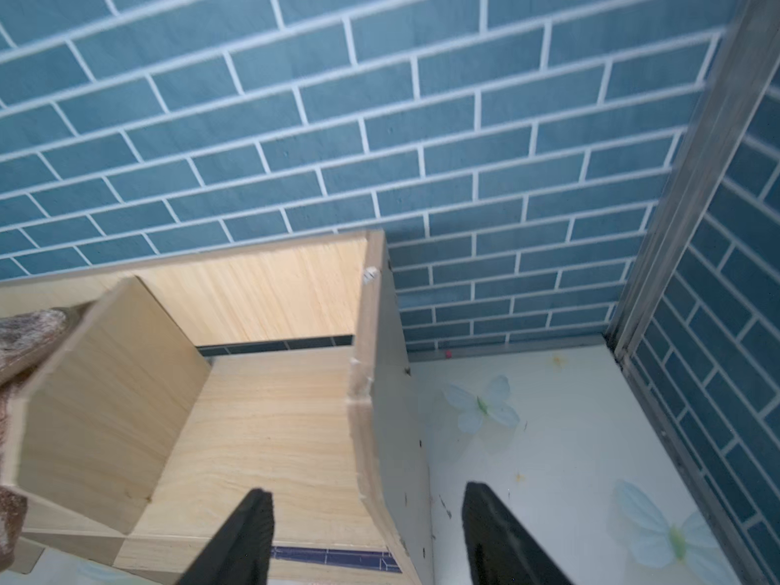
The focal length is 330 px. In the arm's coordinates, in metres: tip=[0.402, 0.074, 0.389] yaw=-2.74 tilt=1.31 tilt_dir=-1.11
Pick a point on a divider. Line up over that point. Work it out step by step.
Divider: pixel (101, 407)
Going straight down, the gripper lands: below the image
Gap right in the image: about -0.189 m
Gap up in the image: about 0.086 m
Image right, in the arm's axes = (cos(yaw), sin(yaw)) = (cos(-2.74), sin(-2.74)) = (-0.920, -0.391)
Image up, in the arm's axes = (-sin(yaw), cos(yaw)) = (0.391, -0.920)
Move = gap right * image right + gap up * image up = -0.189 * (-0.920, -0.391) + 0.086 * (0.391, -0.920) = (0.208, -0.005) m
Target = tip + move = (0.402, 0.074) + (0.208, -0.005) = (0.610, 0.069) m
Distance to move = sqrt(0.208^2 + (-0.005)^2) = 0.208 m
Already lined up (within 0.02 m)? 0.208 >= 0.02, so no
